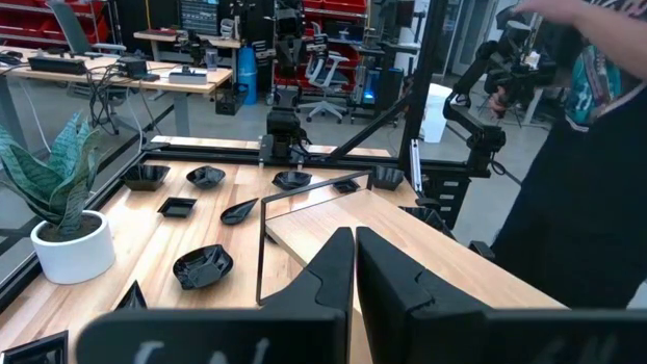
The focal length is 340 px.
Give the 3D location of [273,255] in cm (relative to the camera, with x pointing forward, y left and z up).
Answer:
(60.0, 9.0, -13.1)

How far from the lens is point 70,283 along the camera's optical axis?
1.631 feet

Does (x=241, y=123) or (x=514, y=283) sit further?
(x=241, y=123)

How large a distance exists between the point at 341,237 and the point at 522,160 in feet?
13.429

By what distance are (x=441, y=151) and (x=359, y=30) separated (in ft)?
5.690

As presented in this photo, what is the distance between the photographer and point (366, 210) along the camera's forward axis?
491 millimetres

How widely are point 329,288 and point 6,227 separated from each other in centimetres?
272.4

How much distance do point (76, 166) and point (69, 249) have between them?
130 mm

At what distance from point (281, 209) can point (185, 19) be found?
3856 millimetres

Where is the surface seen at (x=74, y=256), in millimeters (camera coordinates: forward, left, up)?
(484, 362, -108)

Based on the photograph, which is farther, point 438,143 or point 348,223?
point 438,143

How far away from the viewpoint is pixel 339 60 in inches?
154.19

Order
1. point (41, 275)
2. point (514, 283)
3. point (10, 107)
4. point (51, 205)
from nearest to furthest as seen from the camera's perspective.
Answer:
point (514, 283)
point (51, 205)
point (41, 275)
point (10, 107)

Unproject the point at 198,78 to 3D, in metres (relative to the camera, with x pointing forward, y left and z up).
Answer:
(1.988, 0.738, 0.610)

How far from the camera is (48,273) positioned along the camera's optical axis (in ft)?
1.609

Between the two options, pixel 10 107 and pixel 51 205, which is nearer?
pixel 51 205

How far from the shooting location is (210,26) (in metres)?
3.825

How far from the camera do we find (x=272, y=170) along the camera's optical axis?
2.992ft

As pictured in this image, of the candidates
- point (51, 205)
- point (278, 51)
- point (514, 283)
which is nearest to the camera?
point (514, 283)

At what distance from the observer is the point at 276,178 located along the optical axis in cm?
83.4

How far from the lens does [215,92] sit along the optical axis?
7.093 feet

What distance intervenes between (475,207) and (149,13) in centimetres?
388.1

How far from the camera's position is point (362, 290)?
0.092 meters
